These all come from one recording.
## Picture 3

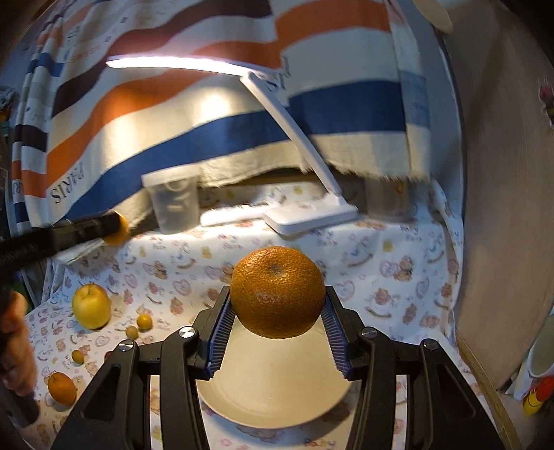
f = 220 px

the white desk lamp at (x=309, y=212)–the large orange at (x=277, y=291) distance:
210 mm
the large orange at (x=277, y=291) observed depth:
90 mm
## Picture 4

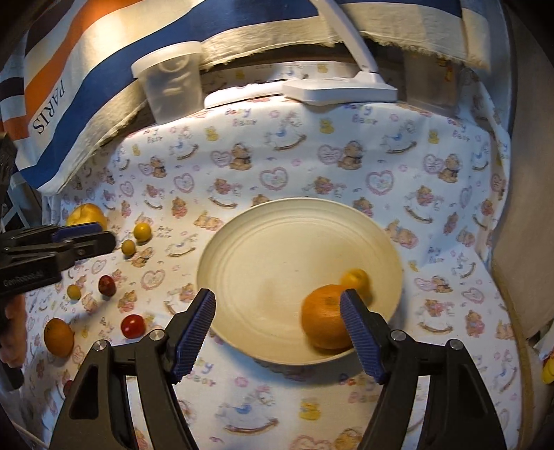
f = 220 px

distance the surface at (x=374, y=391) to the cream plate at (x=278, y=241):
182 mm
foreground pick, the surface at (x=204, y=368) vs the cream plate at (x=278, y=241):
the surface at (x=204, y=368)
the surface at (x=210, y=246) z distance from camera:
221 mm
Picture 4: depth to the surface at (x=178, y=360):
61 mm
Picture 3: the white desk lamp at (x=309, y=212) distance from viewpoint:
291 mm
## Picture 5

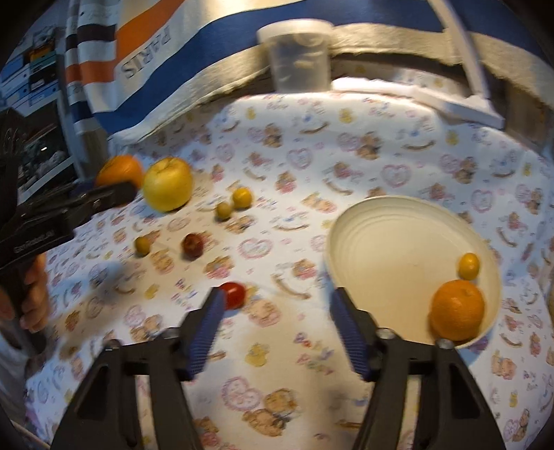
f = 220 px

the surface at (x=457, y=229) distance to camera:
192 mm
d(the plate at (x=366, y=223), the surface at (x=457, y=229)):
122 mm
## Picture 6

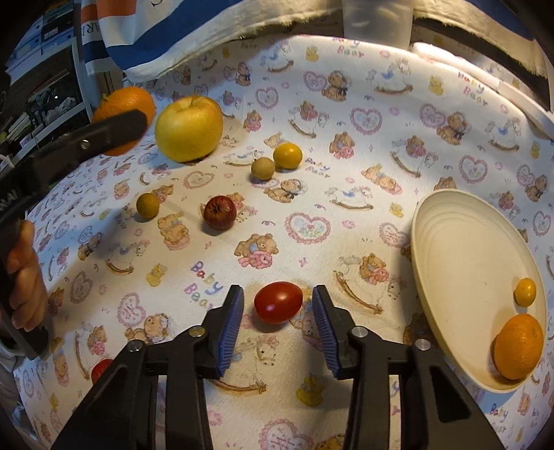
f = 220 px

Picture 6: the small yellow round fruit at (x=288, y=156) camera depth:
210 mm
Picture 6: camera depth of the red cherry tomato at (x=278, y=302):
108 mm
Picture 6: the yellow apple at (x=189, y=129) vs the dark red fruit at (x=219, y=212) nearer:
the dark red fruit
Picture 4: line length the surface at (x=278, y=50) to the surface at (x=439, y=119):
248 mm
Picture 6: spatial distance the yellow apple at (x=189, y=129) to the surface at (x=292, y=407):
255 mm
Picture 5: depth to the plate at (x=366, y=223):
232 mm
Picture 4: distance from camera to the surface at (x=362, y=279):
158 mm
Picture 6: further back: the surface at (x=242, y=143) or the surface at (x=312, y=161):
the surface at (x=242, y=143)
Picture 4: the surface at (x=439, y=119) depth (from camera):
175 mm
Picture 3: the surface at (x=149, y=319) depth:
292 mm
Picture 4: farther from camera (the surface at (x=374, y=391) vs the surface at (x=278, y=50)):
the surface at (x=278, y=50)
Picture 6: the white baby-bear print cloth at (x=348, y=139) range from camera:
225 mm
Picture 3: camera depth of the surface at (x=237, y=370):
217 mm
